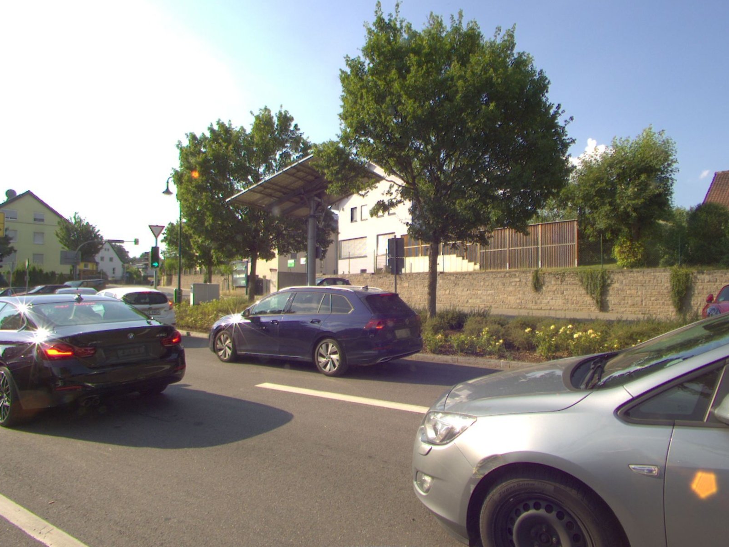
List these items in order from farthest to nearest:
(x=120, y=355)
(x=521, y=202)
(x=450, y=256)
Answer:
(x=450, y=256), (x=521, y=202), (x=120, y=355)

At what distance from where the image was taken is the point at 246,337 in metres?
8.54

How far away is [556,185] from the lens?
31.8 ft

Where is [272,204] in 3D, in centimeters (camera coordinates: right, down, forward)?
(-317, -226, 1555)

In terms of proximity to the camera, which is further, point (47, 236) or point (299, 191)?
point (47, 236)

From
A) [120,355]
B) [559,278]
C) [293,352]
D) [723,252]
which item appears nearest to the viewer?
[120,355]

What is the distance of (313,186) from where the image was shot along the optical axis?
1480 cm

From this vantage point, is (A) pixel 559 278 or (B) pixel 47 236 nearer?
(A) pixel 559 278

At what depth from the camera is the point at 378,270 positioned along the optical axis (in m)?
33.7

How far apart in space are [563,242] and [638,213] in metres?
4.61

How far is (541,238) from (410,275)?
28.7 ft

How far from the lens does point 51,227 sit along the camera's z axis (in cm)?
6182

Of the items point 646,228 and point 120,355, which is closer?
point 120,355

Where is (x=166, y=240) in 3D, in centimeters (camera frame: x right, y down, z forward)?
(-1266, -202, 2916)

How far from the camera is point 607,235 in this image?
955 inches

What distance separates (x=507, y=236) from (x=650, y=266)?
807 centimetres

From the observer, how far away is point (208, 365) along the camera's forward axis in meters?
8.61

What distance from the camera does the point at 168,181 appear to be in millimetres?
22918

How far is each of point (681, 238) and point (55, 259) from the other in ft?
230

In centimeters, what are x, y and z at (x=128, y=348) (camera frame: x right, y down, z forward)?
(-273, 83, 523)

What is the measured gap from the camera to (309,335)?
7646 mm

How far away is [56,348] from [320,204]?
11.4 m

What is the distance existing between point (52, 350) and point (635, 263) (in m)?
22.9
